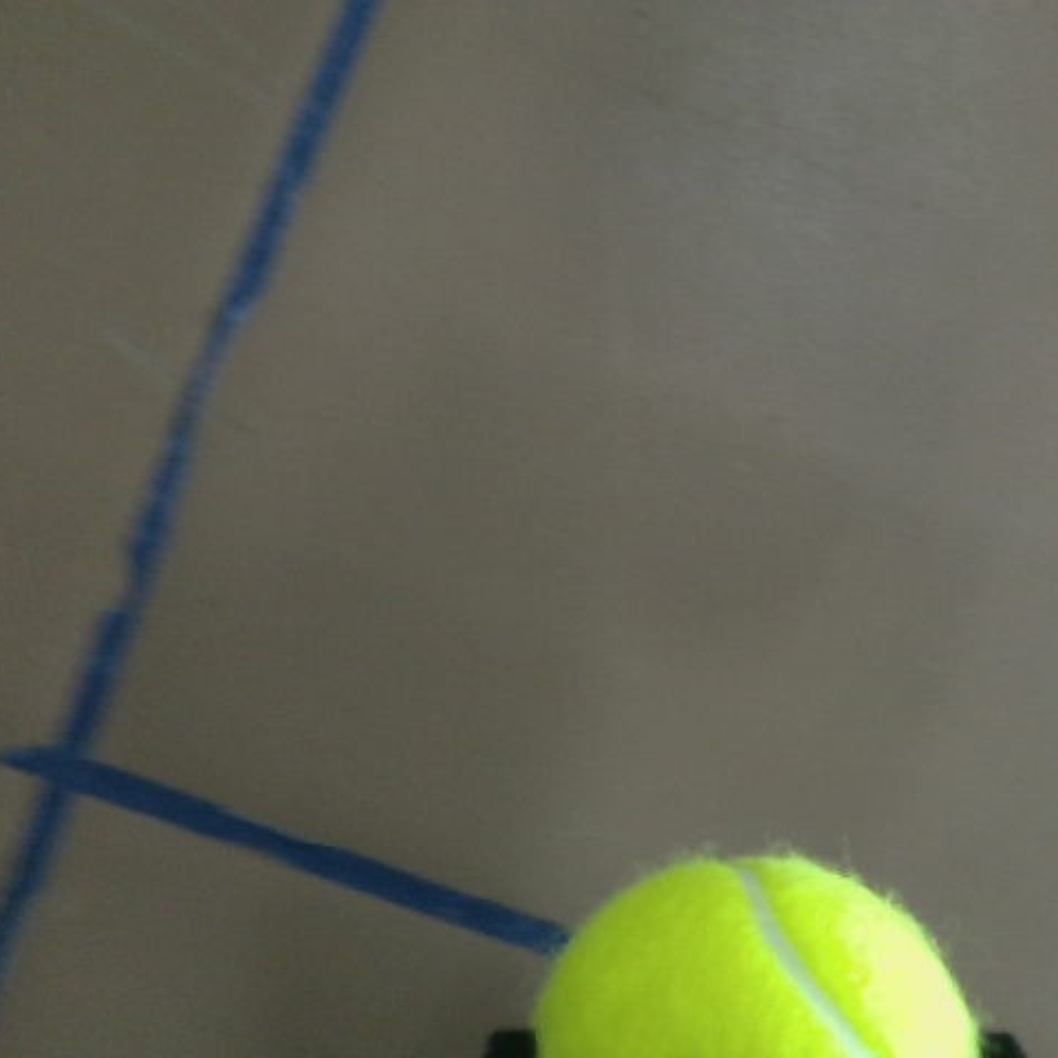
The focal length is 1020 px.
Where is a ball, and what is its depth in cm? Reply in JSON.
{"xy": [761, 957], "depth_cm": 14.5}
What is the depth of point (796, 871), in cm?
15.9
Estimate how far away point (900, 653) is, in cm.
30.5
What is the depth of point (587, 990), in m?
0.15
